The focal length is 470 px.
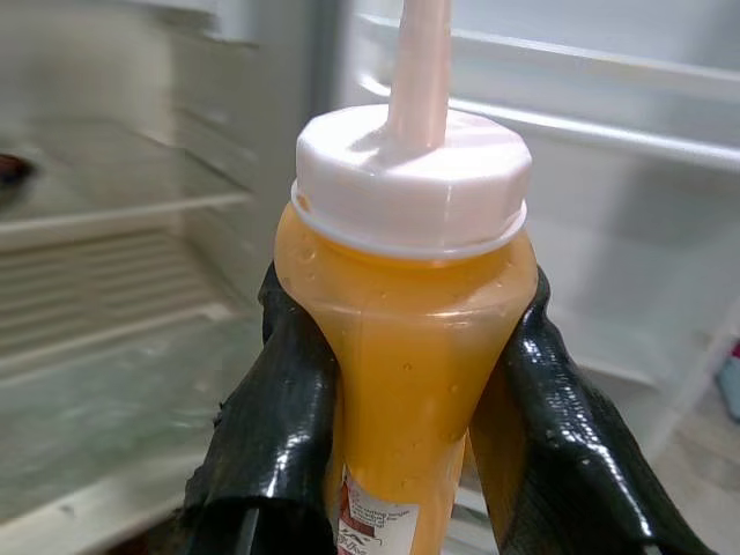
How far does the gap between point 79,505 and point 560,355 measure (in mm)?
750

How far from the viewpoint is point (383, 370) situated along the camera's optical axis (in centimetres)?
6.6

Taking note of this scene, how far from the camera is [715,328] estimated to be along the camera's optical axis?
0.389m

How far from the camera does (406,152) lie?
60 mm

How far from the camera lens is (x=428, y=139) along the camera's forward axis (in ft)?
0.198

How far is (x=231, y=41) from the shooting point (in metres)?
0.516

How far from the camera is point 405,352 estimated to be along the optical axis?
6.3cm

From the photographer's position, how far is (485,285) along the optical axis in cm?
6.4

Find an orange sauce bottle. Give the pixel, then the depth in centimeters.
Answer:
[407, 347], 6.3 centimeters

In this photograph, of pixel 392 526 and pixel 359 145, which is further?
pixel 392 526

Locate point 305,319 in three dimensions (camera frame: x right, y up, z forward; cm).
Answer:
(-0.9, -0.7, 6.6)

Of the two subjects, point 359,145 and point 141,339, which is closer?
point 359,145

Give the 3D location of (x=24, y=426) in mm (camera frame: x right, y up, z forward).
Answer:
(-404, -181, 552)

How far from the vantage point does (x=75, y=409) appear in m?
0.582

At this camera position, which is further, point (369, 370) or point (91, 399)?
point (91, 399)

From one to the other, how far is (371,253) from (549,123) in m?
0.345

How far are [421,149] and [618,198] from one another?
0.393 meters
